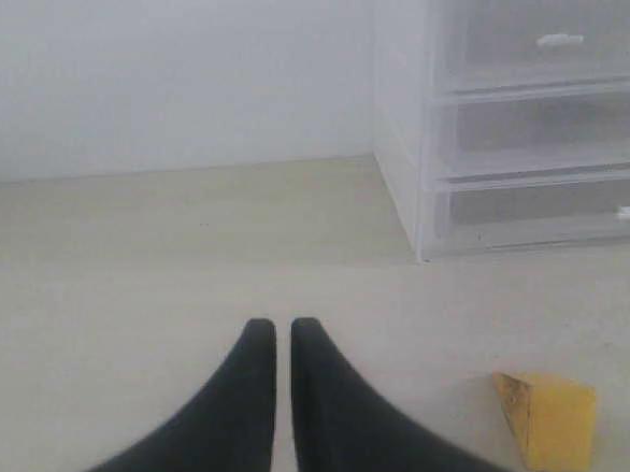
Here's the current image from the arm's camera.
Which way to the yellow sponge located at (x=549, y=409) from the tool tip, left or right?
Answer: Right
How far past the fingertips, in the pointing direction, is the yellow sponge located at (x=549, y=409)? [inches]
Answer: 5.2in
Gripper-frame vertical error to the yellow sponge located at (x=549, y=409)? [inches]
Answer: Down by 4.5in
